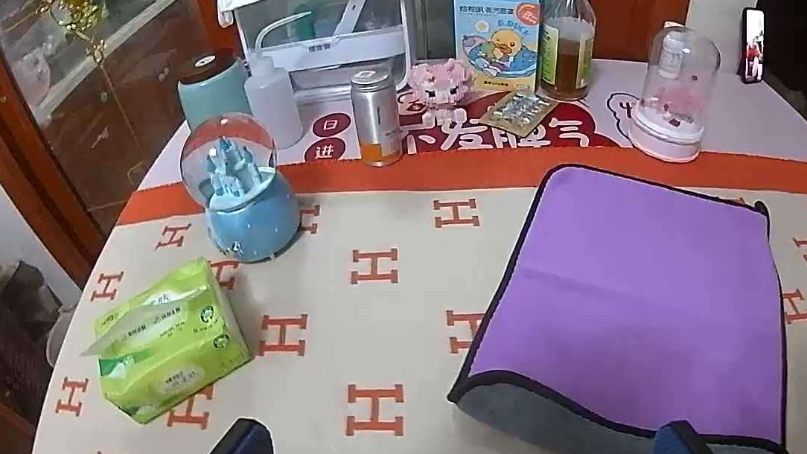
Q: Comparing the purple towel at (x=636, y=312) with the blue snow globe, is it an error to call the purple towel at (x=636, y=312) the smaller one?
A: yes
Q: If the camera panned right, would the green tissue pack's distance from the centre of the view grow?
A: yes
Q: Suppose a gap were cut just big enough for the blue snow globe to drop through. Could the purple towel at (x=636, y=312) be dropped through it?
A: no
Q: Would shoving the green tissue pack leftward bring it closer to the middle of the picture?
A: no
